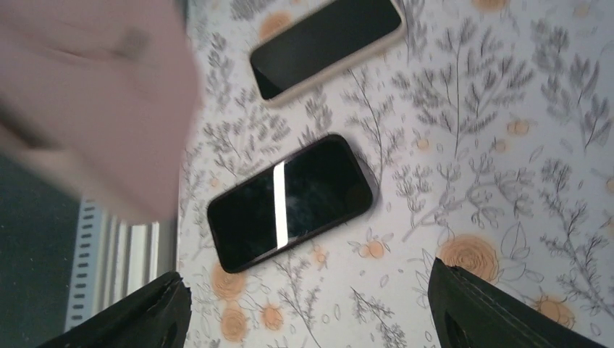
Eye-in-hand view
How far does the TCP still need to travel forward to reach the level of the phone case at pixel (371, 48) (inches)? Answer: 9.1 inches.
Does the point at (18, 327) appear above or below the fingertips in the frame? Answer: Below.
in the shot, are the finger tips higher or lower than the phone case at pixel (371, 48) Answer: Lower.
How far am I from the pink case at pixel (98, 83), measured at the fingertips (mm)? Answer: 80 millimetres.
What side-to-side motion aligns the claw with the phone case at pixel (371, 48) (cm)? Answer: Right 4.9 centimetres.
